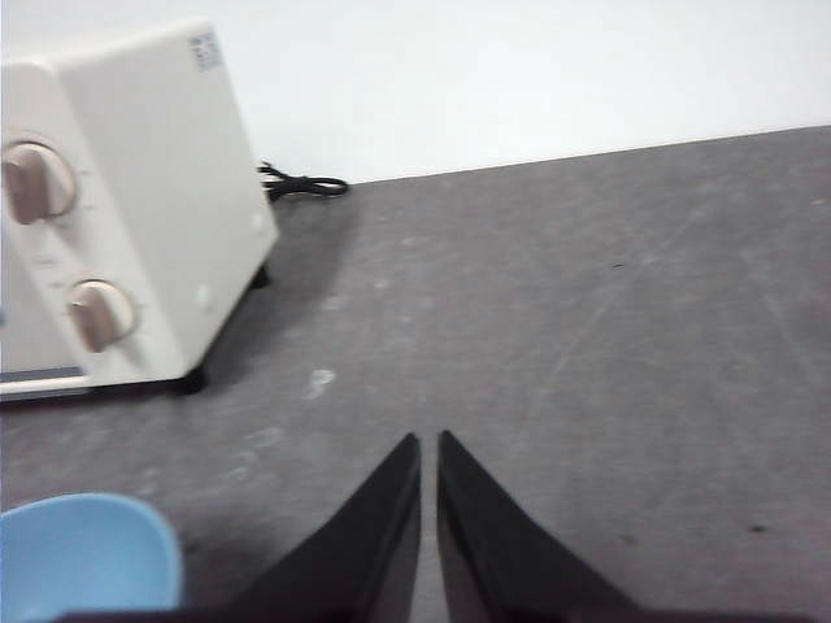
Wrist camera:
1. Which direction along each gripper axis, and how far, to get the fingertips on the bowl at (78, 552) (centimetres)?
14.0 left, 10.4 down, 8.0 forward
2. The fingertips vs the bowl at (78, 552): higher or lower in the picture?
higher
